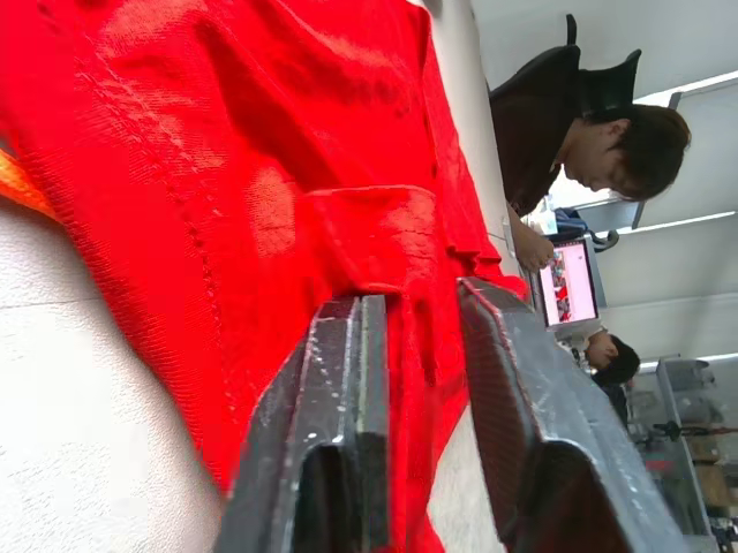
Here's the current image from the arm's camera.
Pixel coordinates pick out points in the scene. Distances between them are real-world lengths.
<question>how far the point at column 200, row 222 from the point at column 44, row 136
A rough figure will do. Tell me briefly.</question>
<answer>Straight line: 3 cm.</answer>
<question>how far the point at column 238, row 490 from the point at column 300, row 181
A rough figure will do. Tell me briefly.</question>
<answer>Straight line: 9 cm.</answer>
<question>how far the point at column 271, row 201 from the point at column 206, row 242
A rough figure will do. Tell me briefly.</question>
<answer>Straight line: 3 cm.</answer>
<question>For the point at column 246, row 32 and the point at column 206, row 242, which is farther from the camera? Tell me briefly.</question>
<answer>Probably the point at column 246, row 32.</answer>
<question>How far away from the viewer does the point at column 300, row 181 sit? A rough figure will do. Tell me briefly.</question>
<answer>Estimated at 13 cm.</answer>
<question>Taking 20 cm as the threshold, is the point at column 271, row 201 beyond it from the camera? True or false?</question>
<answer>false</answer>
